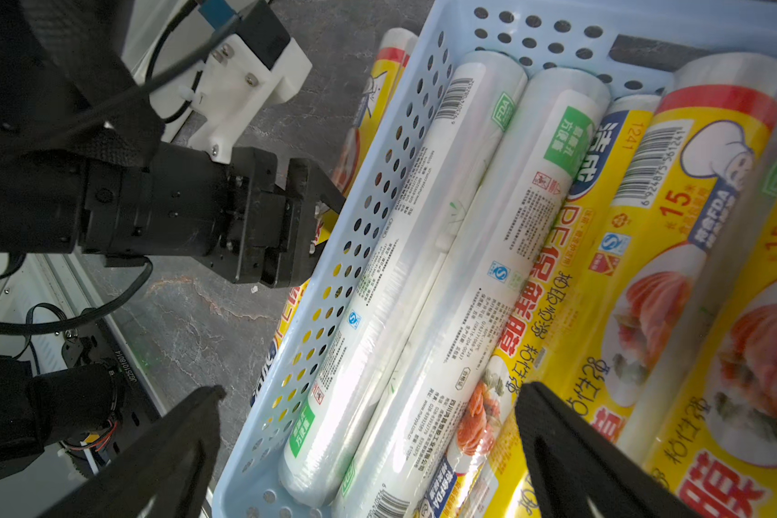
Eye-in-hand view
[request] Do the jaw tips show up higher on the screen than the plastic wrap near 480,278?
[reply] no
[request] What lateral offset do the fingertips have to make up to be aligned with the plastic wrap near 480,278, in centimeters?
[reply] 6.7 cm right
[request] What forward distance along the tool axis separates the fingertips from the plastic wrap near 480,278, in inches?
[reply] about 3.5 in
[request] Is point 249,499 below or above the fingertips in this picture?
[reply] below
